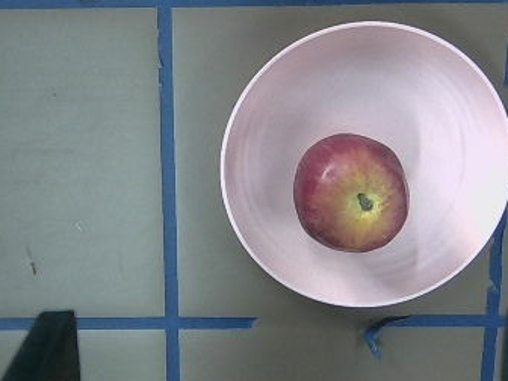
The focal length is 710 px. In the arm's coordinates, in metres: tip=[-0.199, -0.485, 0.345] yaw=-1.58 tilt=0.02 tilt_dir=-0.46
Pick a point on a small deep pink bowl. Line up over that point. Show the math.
Small deep pink bowl: at (384, 82)
Spot straight below the gripper: (261, 123)
Gap right in the image: about 0.083 m
Gap up in the image: about 0.026 m
Image right, in the arm's axes = (cos(yaw), sin(yaw)) = (cos(-1.58), sin(-1.58)) = (-0.009, -1.000)
Image up, in the arm's axes = (-sin(yaw), cos(yaw)) = (1.000, -0.009)
Move = gap right * image right + gap up * image up = 0.083 * (-0.009, -1.000) + 0.026 * (1.000, -0.009) = (0.025, -0.083) m
Goal = tip + move = (-0.199, -0.485) + (0.025, -0.083) = (-0.174, -0.568) m
Length of the move = sqrt(0.025^2 + (-0.083)^2) = 0.087 m
Lined up to begin with (within 0.02 m)? 0.087 >= 0.02, so no
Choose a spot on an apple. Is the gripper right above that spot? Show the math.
Apple: at (351, 182)
Spot straight below the gripper: (261, 123)
Gap right in the image: about 0.052 m
Gap up in the image: about -0.029 m
Image right, in the arm's axes = (cos(yaw), sin(yaw)) = (cos(-1.58), sin(-1.58)) = (-0.009, -1.000)
Image up, in the arm's axes = (-sin(yaw), cos(yaw)) = (1.000, -0.009)
Move = gap right * image right + gap up * image up = 0.052 * (-0.009, -1.000) + (-0.029) * (1.000, -0.009) = (-0.029, -0.052) m
Goal = tip + move = (-0.199, -0.485) + (-0.029, -0.052) = (-0.228, -0.537) m
Length of the move = sqrt((-0.029)^2 + (-0.052)^2) = 0.060 m
Lined up (within 0.02 m)? 0.060 >= 0.02, so no
